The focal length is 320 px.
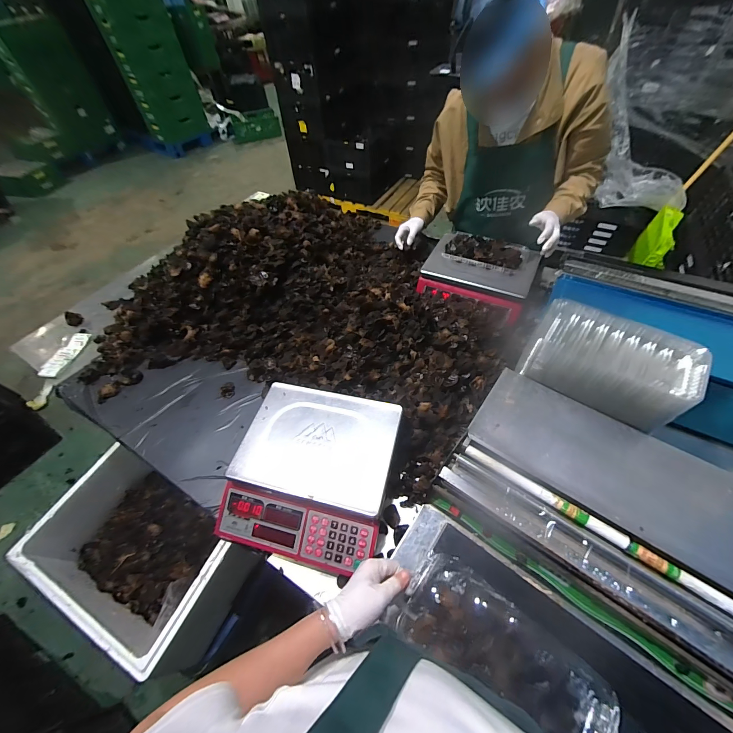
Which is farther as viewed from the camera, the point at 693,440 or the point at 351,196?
the point at 351,196

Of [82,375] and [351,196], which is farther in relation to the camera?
[351,196]

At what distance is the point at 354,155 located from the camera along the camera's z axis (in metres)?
2.406

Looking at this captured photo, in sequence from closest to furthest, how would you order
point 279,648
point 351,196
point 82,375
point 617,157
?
point 279,648 < point 82,375 < point 617,157 < point 351,196

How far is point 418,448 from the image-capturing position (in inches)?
26.64

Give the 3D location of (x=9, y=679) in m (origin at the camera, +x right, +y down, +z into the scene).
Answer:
(-1.112, 0.976, 0.996)

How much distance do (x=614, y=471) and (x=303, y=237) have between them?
0.857 metres

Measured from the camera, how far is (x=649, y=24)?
1.323 metres

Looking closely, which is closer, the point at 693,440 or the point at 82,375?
the point at 693,440

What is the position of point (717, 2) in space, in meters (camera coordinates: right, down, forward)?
(1.343, -1.395, 1.227)

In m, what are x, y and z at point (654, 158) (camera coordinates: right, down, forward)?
(1.422, -1.026, 1.579)

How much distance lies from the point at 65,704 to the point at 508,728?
1.583 metres

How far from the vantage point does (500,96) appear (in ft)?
2.752

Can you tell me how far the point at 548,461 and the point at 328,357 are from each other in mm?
500

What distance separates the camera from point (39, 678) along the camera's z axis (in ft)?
3.398

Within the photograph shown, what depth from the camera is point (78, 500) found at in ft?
3.250

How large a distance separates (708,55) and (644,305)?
1519 mm

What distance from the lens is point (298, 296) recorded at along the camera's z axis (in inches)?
33.25

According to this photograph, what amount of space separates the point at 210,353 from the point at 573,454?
2.910 ft

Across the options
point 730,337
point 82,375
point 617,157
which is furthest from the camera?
point 617,157

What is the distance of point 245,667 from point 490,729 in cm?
25.4

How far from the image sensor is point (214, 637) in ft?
3.097

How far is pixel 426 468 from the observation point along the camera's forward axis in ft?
2.151
